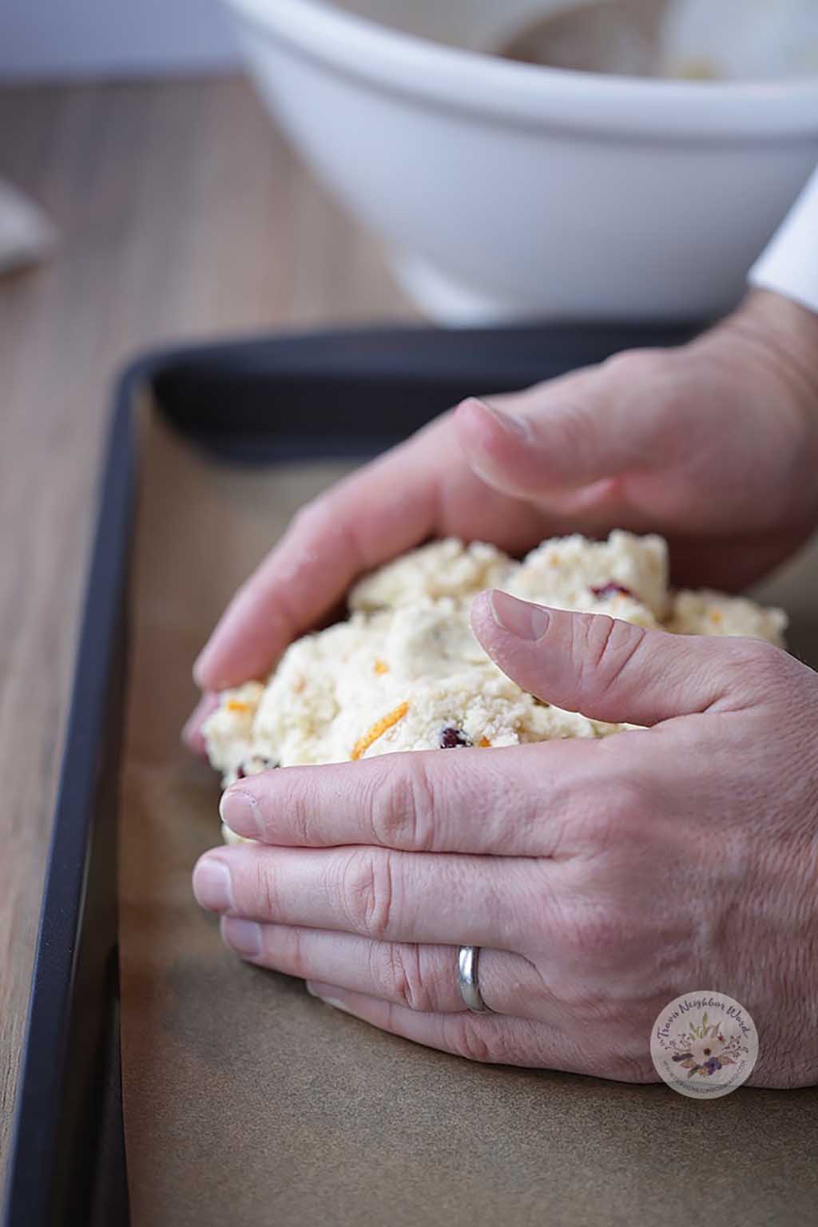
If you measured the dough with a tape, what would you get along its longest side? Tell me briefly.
Looks like 13.5cm.
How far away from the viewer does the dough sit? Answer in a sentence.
The camera is 41.9cm from the dough.
